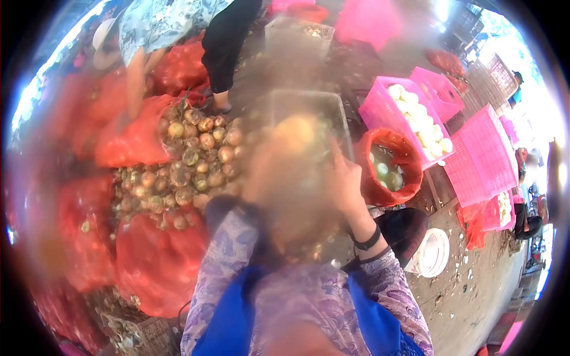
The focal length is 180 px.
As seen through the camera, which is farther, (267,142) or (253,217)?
(267,142)

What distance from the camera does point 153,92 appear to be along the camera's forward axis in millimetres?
895

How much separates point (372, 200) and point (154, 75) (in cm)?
153.8

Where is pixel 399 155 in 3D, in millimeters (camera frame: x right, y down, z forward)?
(542, -121, 714)

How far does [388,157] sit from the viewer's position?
742mm

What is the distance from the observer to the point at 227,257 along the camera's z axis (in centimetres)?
36.1

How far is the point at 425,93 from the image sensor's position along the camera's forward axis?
0.834 meters

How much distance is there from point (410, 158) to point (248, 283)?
2.603ft

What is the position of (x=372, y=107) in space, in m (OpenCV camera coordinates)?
(0.492, -0.403, 0.844)

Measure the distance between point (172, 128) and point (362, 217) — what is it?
0.859 meters

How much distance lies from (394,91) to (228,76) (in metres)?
0.833

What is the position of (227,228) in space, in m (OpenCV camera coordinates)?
(-0.119, 0.102, 0.381)

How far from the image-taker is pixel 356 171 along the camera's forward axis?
369 mm

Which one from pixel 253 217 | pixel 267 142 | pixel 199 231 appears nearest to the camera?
pixel 253 217

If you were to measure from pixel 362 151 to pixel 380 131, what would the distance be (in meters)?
0.129

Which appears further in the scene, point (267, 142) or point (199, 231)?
point (267, 142)

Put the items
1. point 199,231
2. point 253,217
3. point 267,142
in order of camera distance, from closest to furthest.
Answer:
point 253,217 → point 199,231 → point 267,142

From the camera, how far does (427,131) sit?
664mm

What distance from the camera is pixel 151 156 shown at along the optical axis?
27.02 inches

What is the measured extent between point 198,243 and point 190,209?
0.155 metres

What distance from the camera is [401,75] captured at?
1.324 meters

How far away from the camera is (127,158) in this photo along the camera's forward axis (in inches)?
26.85
